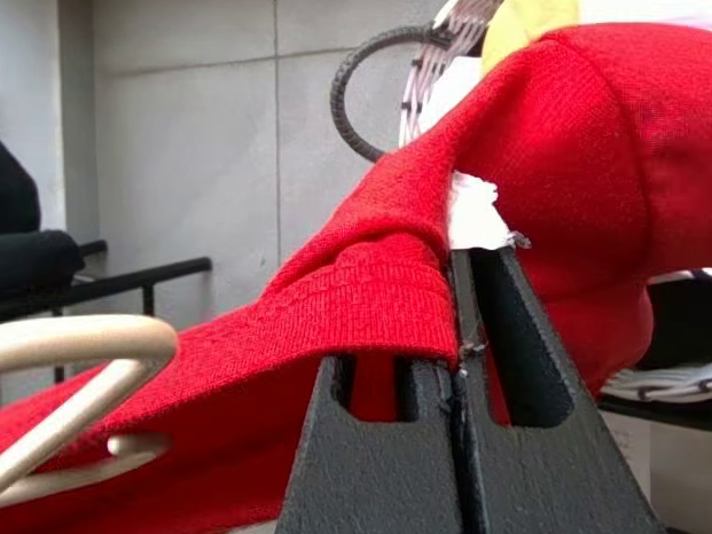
### For the spot at <247, 69> and the spot at <686, 371>, which is farther from the camera?
The spot at <247, 69>.

### Pick the farther one: the spot at <696, 317> or the spot at <259, 166>.
The spot at <259, 166>.

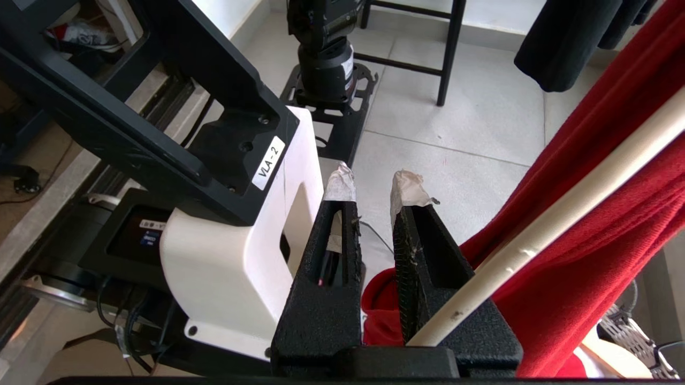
### For the spot at <451, 195> and the spot at <197, 190>, which is farther from the camera?
The spot at <451, 195>.

### Pick the farther one: the spot at <187, 347> or the spot at <281, 61>.
The spot at <281, 61>.

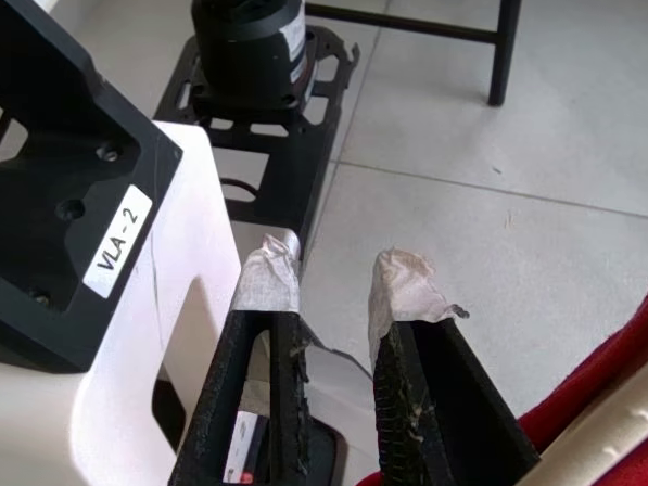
### For the spot at <559, 43> and the spot at <89, 102>, which is farther from the camera?
The spot at <559, 43>.

### Pick the farther one: the spot at <416, 65> or the spot at <12, 55>.
The spot at <416, 65>.

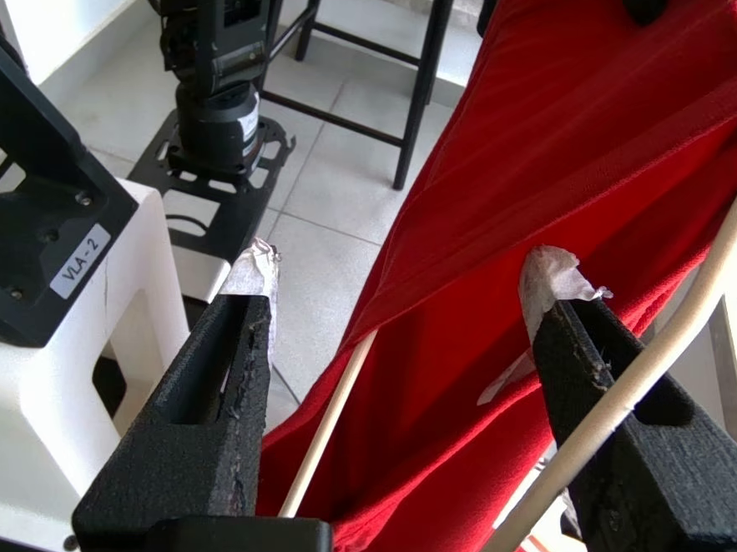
### For the spot at <119, 37> and the spot at <306, 238>, which is farther from the camera?
The spot at <119, 37>.

### Pick the farther one: the spot at <103, 70> or the spot at <309, 243>.
The spot at <103, 70>.

